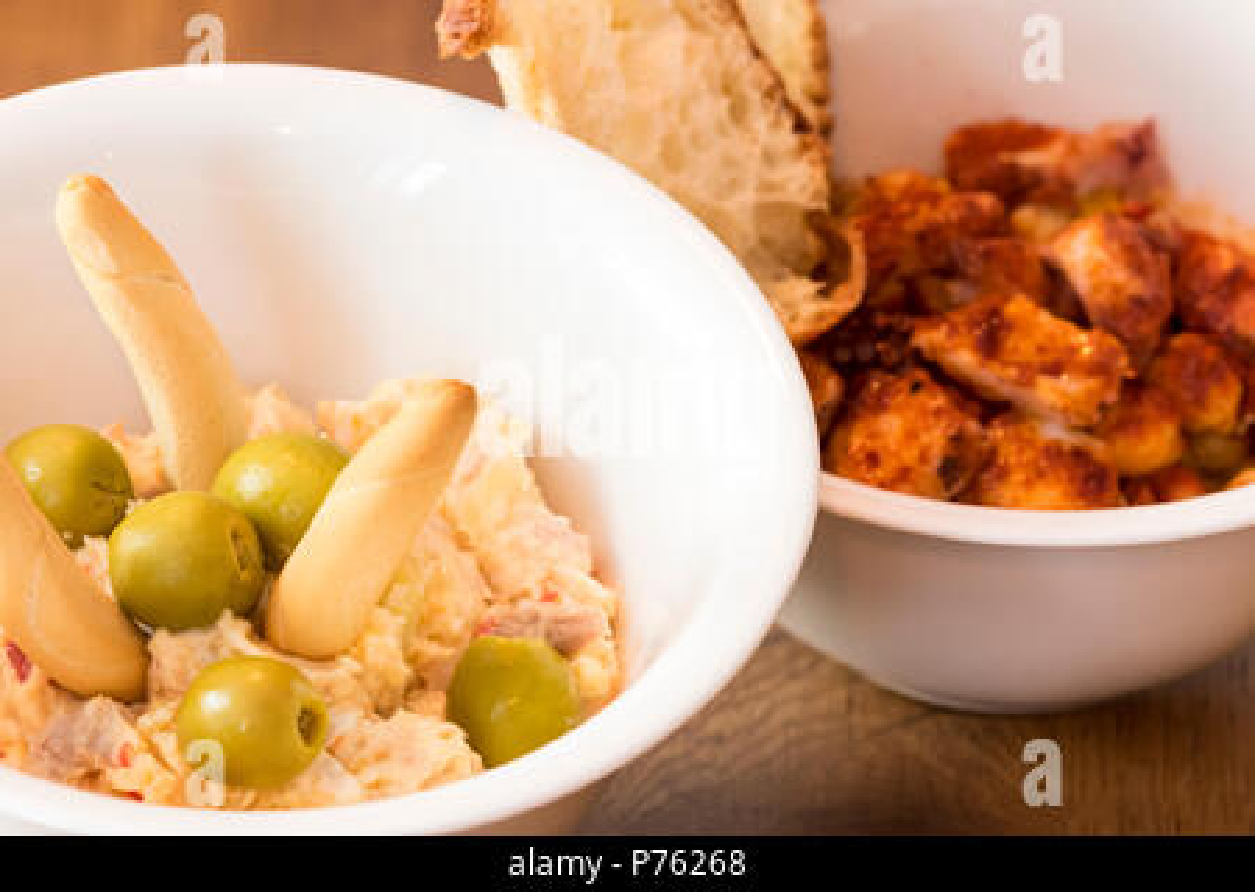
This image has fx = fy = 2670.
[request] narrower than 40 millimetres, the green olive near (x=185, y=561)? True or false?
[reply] True
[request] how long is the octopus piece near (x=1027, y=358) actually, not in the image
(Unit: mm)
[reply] 35 millimetres
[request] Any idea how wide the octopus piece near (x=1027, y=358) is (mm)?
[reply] 16 millimetres
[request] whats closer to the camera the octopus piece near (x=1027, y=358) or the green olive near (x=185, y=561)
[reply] The green olive
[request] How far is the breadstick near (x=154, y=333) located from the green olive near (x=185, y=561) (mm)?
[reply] 38 millimetres
